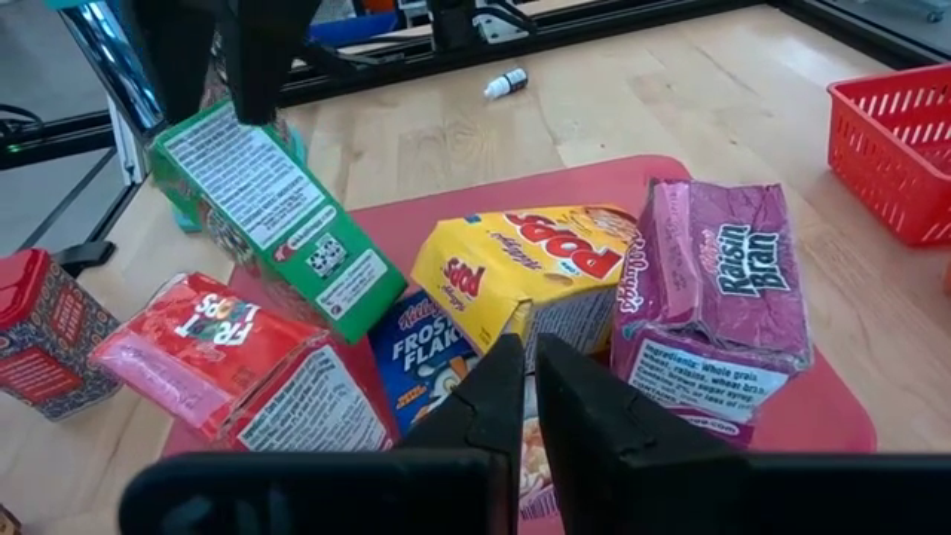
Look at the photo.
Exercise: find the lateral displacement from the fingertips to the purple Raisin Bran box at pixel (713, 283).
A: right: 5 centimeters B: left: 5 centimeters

A: right: 5 centimeters

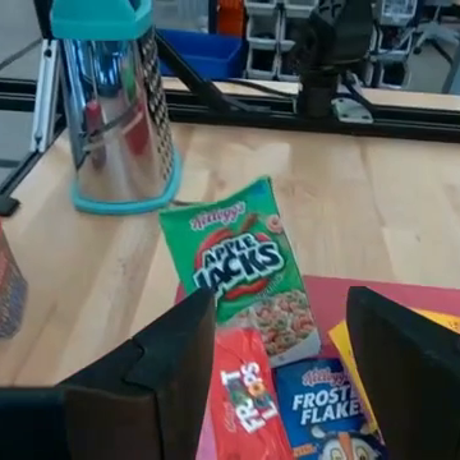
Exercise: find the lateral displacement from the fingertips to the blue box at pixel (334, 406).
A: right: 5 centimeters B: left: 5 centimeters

A: right: 5 centimeters

